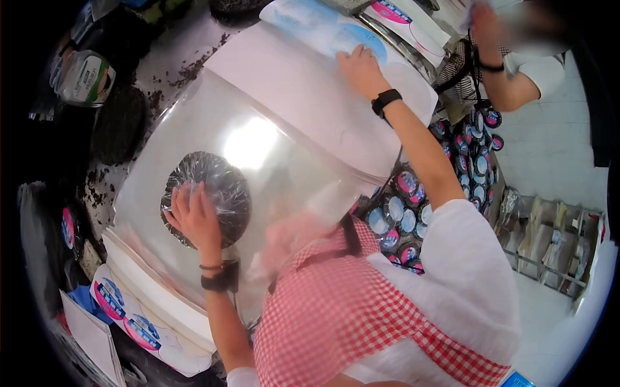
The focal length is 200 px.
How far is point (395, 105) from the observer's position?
0.976 feet

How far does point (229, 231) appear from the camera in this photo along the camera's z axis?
0.356m

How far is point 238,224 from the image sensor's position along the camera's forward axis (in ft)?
1.195

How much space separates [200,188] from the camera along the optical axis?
323mm

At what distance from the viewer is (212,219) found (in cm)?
31.9

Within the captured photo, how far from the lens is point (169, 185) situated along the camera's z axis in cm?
32.2

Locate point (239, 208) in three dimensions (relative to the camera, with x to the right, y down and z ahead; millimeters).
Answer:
(-152, 24, 360)

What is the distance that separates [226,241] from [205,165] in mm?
155

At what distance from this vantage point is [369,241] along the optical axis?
45.0cm

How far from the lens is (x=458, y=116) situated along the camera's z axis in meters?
0.771

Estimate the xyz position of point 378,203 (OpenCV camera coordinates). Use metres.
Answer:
(0.360, 0.040, 1.183)

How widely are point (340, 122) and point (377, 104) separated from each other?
9.7cm

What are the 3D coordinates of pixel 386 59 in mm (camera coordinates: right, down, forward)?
(162, -330, 376)

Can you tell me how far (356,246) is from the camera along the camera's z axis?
1.332 feet

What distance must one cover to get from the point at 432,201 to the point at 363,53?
1.081 ft
